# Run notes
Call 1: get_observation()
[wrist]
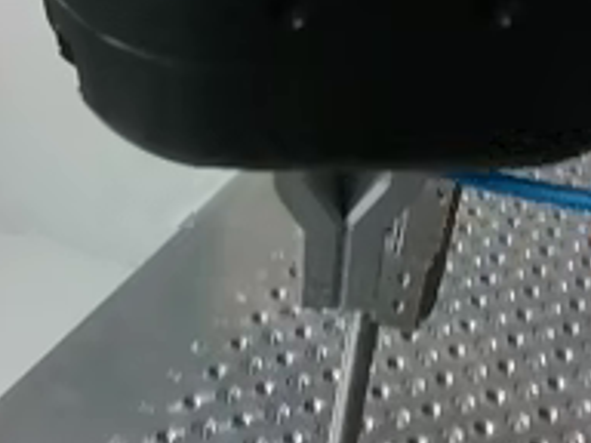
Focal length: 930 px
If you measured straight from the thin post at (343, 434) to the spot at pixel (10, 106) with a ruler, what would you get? Best guess: 143 centimetres.
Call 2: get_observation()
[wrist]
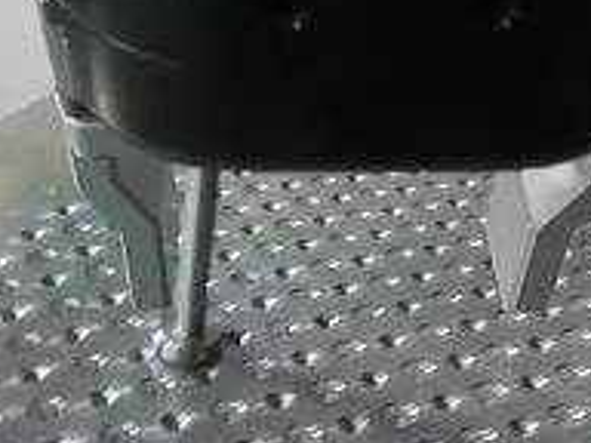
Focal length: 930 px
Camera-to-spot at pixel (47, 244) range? About 30 centimetres.
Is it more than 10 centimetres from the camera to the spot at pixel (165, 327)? Yep.
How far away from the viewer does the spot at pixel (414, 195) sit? It's 36 centimetres away.
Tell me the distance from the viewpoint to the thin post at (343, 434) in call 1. 25 centimetres or so.
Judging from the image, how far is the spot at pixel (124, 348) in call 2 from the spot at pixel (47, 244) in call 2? It's about 6 centimetres.
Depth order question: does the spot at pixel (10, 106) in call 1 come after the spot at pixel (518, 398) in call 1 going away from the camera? Yep.
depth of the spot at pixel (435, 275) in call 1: Approximately 22 centimetres.
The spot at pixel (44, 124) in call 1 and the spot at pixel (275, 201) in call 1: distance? About 116 centimetres apart.
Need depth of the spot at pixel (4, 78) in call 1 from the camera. Its depth is about 155 centimetres.
